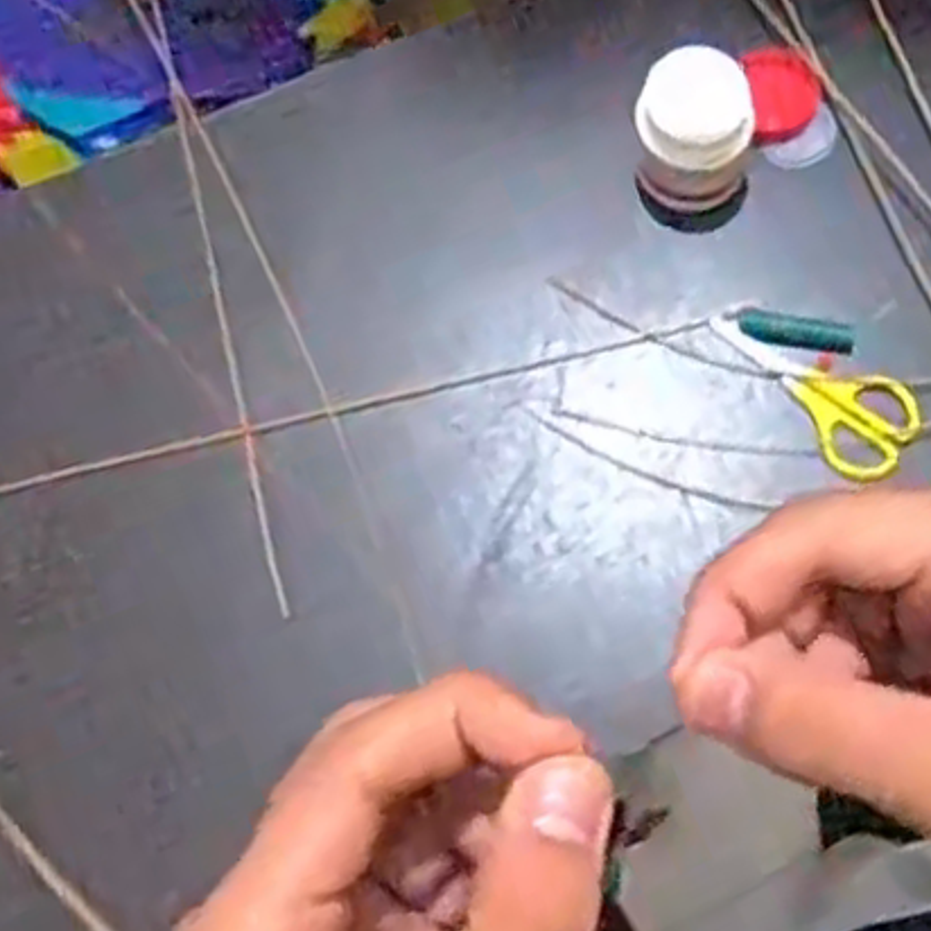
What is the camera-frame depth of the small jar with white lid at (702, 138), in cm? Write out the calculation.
Edge pixels: (697, 44), (697, 233)
True span across the view ~ 9.6 cm
Span in pixels = 233 - 44 = 189 px
Focal length ~ 1380 px
Distance from the camera = focal length * true span / span in pixels = 1380 * 9.6 / 189 = 70.1 cm
